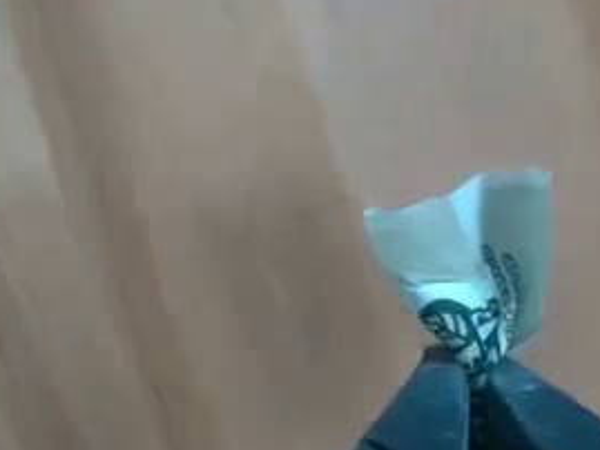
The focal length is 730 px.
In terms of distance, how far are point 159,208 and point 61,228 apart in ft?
0.057

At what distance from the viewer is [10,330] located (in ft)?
0.440

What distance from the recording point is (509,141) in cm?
12.0

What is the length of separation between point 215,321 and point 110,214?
0.084ft

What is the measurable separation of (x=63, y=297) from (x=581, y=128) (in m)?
0.094

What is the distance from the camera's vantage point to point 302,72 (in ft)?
0.406

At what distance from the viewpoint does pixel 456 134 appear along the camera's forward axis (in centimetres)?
12.1

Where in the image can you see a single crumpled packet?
(471,263)

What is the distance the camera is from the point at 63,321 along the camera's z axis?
133 mm

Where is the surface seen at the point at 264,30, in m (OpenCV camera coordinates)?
(-0.005, -0.032, 0.124)

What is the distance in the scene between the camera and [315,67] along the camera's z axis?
0.123 m

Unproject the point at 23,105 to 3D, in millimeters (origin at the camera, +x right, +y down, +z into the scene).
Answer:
(-46, -20, 131)

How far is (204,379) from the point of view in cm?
13.0

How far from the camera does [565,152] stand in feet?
0.389

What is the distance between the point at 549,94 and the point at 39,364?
0.100 m
